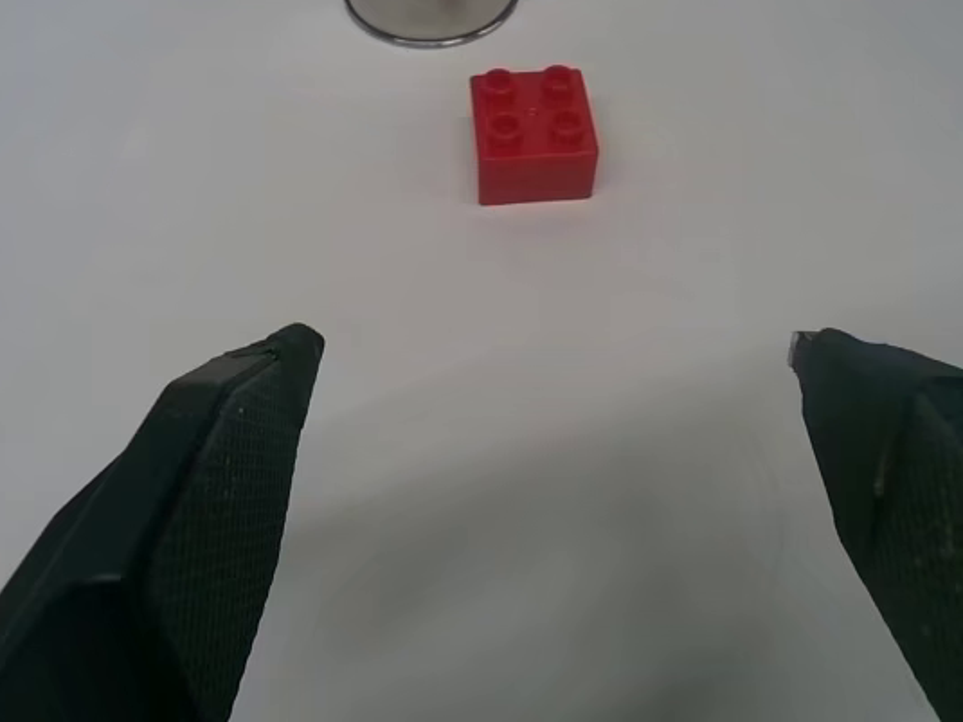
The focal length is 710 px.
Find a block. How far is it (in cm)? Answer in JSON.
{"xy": [537, 144], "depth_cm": 18.1}
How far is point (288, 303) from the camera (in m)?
0.175
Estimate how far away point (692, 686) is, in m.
0.120
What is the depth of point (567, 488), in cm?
14.7
